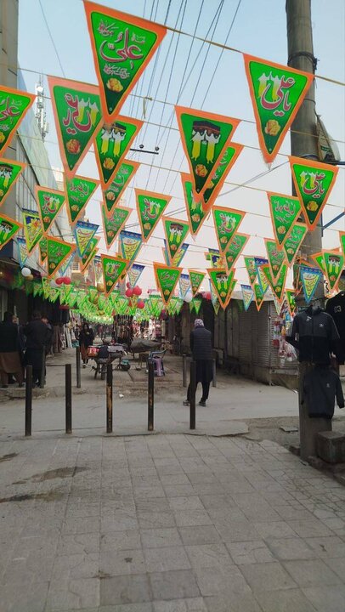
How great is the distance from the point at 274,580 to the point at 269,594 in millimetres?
160

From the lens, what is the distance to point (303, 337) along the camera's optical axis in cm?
525

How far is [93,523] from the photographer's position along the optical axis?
359cm

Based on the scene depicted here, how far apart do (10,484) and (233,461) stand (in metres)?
2.67

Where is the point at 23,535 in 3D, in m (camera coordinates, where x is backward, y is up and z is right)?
(-3.37, -1.89, -1.23)

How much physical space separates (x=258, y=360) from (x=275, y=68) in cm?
1006

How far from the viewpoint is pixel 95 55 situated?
14.9 ft

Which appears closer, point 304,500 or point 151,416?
point 304,500

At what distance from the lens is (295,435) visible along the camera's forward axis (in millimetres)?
6559

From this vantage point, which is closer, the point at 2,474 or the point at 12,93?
the point at 2,474

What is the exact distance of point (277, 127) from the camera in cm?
531

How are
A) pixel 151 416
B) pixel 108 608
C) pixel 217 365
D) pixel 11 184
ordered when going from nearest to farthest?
pixel 108 608 < pixel 151 416 < pixel 11 184 < pixel 217 365

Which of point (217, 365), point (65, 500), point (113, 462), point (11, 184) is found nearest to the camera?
point (65, 500)

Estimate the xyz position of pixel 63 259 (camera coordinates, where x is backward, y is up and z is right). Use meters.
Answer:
(-12.77, 1.44, -3.40)

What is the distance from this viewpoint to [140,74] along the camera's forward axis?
470 centimetres

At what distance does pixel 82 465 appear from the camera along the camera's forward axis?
5.08m

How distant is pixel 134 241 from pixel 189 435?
755 centimetres

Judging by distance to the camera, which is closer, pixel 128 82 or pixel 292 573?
pixel 292 573

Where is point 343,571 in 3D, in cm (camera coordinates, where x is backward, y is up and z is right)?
(-289, -187, 121)

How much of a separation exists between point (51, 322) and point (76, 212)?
1431 cm

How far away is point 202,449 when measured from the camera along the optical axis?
5.80 m

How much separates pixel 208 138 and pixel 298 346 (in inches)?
124

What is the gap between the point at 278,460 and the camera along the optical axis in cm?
537
